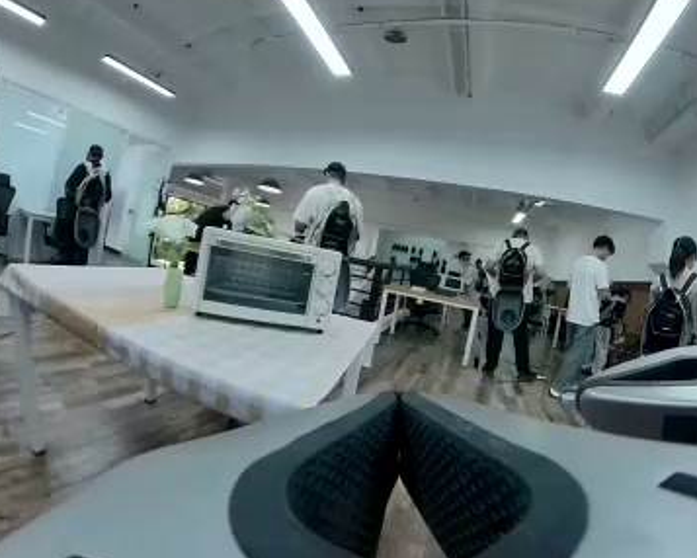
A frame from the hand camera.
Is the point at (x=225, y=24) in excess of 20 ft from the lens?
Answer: no
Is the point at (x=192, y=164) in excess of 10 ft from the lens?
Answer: yes
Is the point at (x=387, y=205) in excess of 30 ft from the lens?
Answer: no
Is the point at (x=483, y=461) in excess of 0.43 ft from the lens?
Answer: no
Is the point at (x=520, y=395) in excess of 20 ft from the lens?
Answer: no
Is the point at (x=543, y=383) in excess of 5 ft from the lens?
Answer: yes
